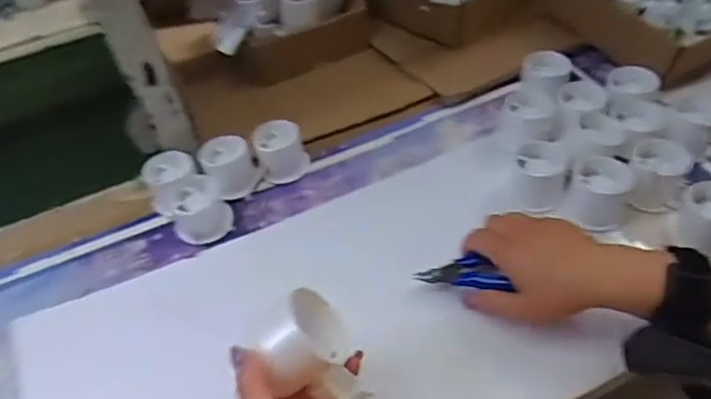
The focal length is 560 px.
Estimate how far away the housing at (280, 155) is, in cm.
64.6
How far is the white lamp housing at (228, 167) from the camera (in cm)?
63.4
